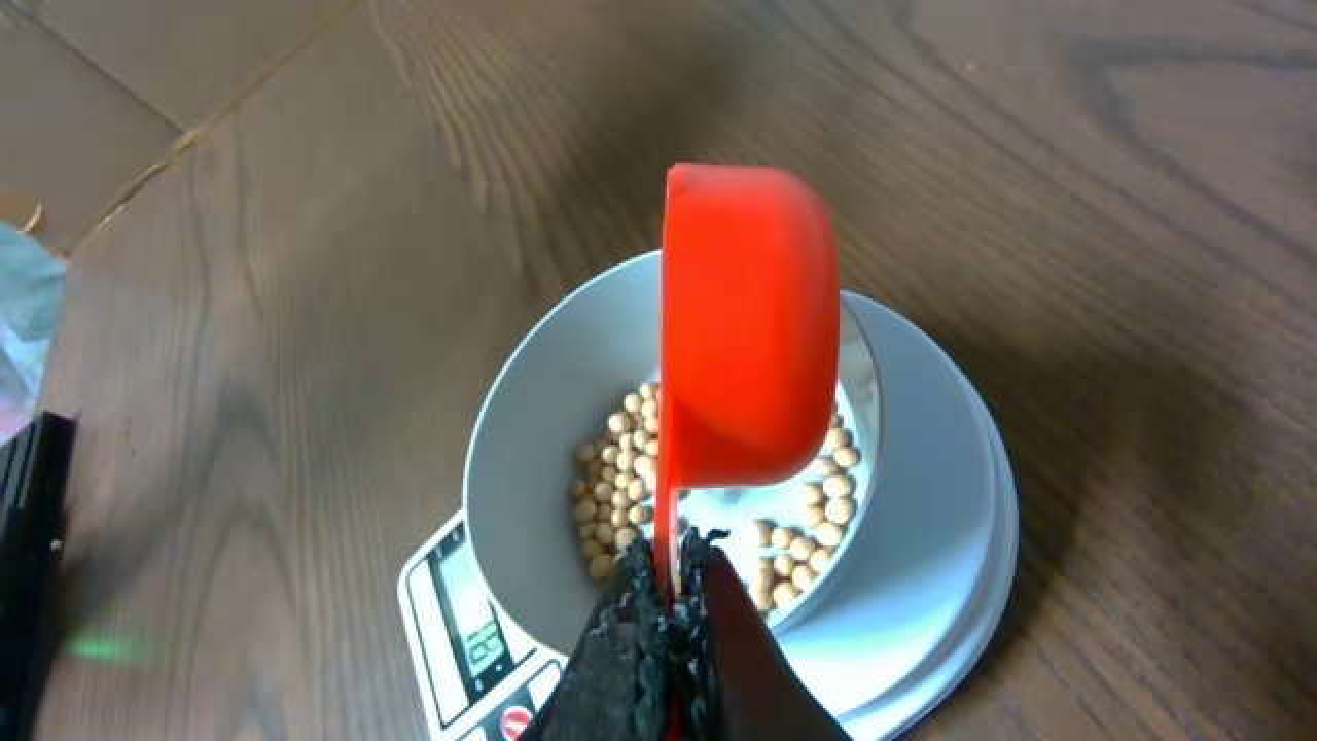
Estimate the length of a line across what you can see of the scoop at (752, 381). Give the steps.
Real span ~ 2.8 cm
Opposite edges: (661, 379), (834, 383)
Span in the image = sqrt((834 - 661)**2 + (383 - 379)**2) = 173 px
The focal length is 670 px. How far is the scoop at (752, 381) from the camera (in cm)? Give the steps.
Distance from the camera = focal length * real span / span in the image = 670 * 2.8 / 173 = 10.8 cm
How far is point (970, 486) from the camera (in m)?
0.177
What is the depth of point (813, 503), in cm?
18.6
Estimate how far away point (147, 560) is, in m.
0.400
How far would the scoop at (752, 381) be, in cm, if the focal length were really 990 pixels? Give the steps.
Distance from the camera = focal length * real span / span in the image = 990 * 2.8 / 173 = 16.0 cm
